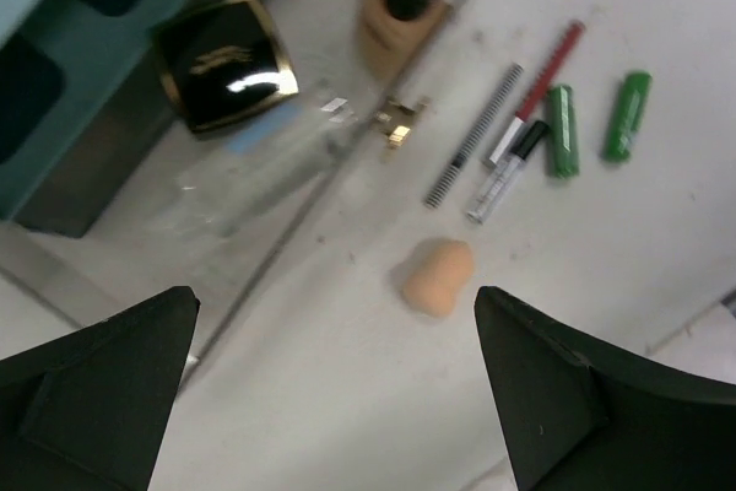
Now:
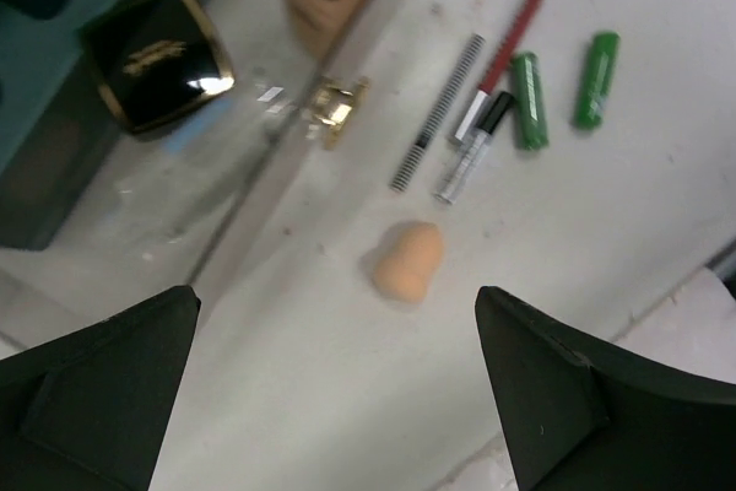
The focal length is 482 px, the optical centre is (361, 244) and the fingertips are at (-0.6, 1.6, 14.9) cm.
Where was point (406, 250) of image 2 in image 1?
[437, 266]
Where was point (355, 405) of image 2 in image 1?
[374, 414]
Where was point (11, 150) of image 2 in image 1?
[71, 138]
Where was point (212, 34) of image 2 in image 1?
[279, 45]
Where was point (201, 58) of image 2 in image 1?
[266, 66]
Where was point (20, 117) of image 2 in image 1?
[82, 107]
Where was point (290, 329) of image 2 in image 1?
[316, 335]
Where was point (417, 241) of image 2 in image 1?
[449, 258]
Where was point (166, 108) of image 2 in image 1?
[228, 110]
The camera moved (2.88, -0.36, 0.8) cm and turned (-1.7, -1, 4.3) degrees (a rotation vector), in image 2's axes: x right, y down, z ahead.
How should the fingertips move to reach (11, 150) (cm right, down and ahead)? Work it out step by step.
Match in image 1: (71, 138)
Lens distortion: small
Corrected for the turn = (71, 138) rotated by (1.7, 1, -4.3) degrees = (73, 146)
Disparity in x = 73 - 11 = 62 px
Pixels from centre = 73 - 361 = -288 px
Depth = (focal length · move right - pixels from centre · move ahead) / disparity = (482 · 2.88 - (-288) · 0.8) / 62 = (1388.16 - (-230.4)) / 62 = 1618.56 / 62 = 26.1 cm
Right of the camera ≈ -19.2 cm
Down from the camera ≈ -5.2 cm
Offset = (right, down, depth) - fingertips = (-19.2, -5.2, 26.1) - (-0.6, 1.6, 14.9) = (-18.6, -6.8, 11.2) cm
Would the fingertips close on that exact spot? no
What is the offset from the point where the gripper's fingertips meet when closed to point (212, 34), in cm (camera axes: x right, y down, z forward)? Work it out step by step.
Match in image 1: (279, 45)
Lens distortion: small
Corrected for the turn = (279, 45) rotated by (1.7, 1, -4.3) degrees = (271, 35)
Disparity in x = 271 - 212 = 59 px
Pixels from centre = 271 - 361 = -90 px
Depth = (focal length · move right - pixels from centre · move ahead) / disparity = (482 · 2.88 - (-90) · 0.8) / 59 = (1388.16 - (-72)) / 59 = 1460.16 / 59 = 24.7 cm
Right of the camera ≈ -7.7 cm
Down from the camera ≈ -10.9 cm
Offset = (right, down, depth) - fingertips = (-7.7, -10.9, 24.7) - (-0.6, 1.6, 14.9) = (-7.1, -12.5, 9.8) cm
Would the fingertips close on that exact spot? no
